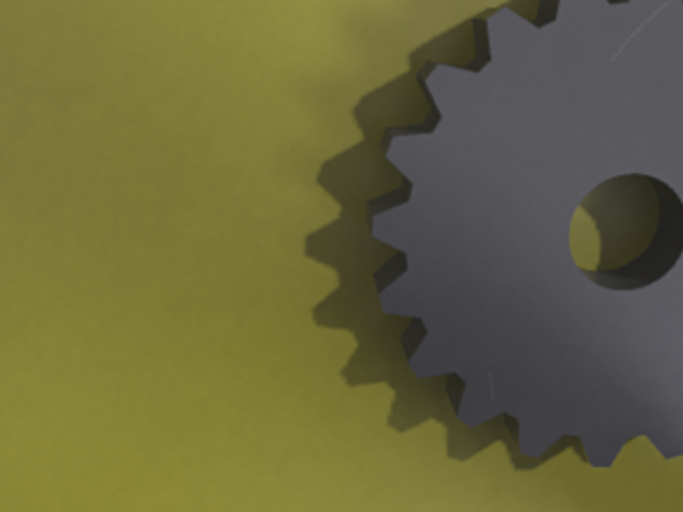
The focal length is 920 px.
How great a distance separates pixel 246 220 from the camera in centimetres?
9.9

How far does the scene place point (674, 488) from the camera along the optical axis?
111mm

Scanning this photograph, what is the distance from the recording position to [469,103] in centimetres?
9.0

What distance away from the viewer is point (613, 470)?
110mm

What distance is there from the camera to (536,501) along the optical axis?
0.362ft

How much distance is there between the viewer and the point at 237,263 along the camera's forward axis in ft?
0.330

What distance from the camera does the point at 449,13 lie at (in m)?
0.095
